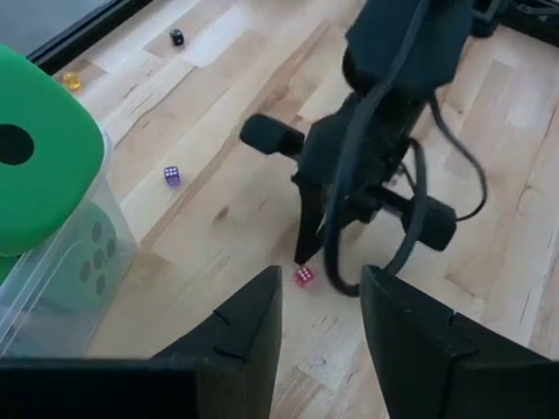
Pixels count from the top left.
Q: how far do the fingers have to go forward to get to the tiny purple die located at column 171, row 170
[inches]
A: 10.8
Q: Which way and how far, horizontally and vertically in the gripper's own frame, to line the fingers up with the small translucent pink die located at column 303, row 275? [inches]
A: right: 0.1; down: 4.6
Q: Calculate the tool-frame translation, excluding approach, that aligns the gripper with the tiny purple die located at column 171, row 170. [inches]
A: left: 5.1; down: 1.3
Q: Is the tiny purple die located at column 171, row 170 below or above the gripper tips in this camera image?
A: above
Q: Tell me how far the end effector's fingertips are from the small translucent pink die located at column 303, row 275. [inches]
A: 9.5
